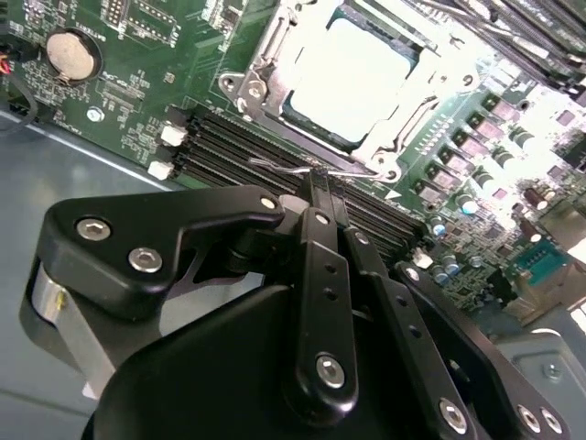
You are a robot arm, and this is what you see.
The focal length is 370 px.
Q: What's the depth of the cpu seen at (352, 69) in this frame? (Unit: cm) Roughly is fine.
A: 16 cm.
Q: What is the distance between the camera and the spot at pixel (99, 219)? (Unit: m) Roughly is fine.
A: 0.08 m.
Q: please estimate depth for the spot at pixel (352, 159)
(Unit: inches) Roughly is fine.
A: 7 in.
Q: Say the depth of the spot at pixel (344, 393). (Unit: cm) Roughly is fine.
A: 6 cm.
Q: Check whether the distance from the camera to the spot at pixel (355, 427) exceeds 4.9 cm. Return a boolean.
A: True
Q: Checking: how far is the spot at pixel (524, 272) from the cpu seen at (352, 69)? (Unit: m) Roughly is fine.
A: 0.16 m.
